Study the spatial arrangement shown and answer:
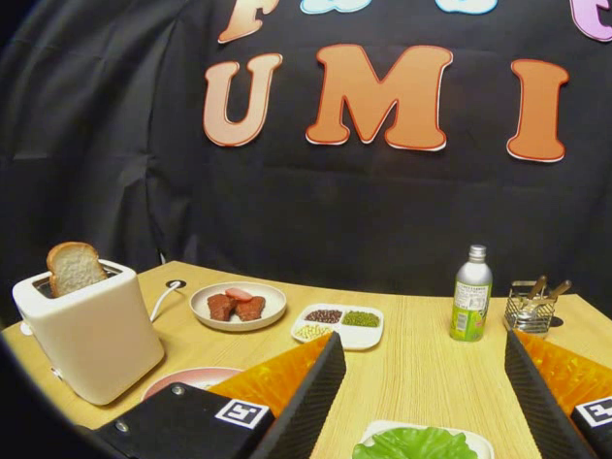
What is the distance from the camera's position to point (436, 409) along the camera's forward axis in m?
0.338

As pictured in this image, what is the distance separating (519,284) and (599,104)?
23.47 inches

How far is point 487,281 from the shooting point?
44.6 cm

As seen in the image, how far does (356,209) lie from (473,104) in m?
0.431

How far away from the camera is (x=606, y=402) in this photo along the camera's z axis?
0.045 meters

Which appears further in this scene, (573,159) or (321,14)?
(321,14)

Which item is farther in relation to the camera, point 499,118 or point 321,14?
point 321,14

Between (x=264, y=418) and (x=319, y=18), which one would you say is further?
(x=319, y=18)

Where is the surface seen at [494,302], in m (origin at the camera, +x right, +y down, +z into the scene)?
(0.429, 0.211, 0.641)

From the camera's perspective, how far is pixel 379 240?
816 mm

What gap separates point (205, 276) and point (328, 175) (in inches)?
18.25

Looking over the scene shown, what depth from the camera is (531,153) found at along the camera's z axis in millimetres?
603

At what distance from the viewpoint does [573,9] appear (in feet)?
1.398

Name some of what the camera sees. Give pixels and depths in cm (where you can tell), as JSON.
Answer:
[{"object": "pink plate", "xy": [191, 379], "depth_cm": 37.9}, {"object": "white toaster", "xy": [89, 330]}, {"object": "small wire basket", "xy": [531, 311]}, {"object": "small white tray", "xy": [479, 448]}, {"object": "green label", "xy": [472, 295], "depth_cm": 45.6}]

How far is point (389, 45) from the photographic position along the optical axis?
0.684 meters

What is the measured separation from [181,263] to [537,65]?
1.177 meters

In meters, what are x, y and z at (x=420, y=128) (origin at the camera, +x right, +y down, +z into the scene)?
(0.267, -0.284, 0.702)

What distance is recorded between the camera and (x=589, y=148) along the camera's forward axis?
527 mm
